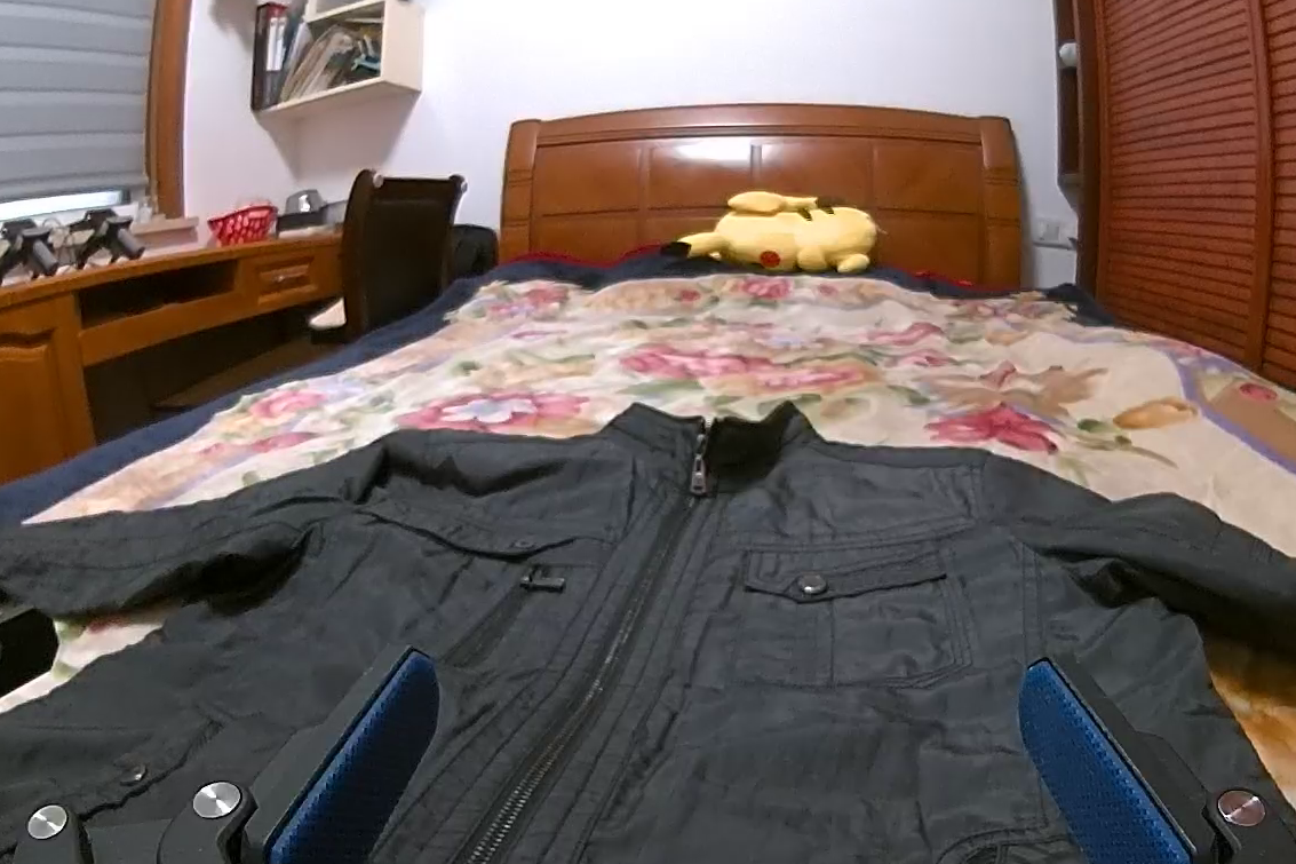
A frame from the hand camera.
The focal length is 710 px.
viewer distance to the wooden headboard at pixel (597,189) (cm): 186
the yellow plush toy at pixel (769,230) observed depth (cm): 163
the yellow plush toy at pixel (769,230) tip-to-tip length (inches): 15
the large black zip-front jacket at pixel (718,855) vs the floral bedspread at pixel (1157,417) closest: large black zip-front jacket
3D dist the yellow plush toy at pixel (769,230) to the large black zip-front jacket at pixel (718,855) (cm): 159
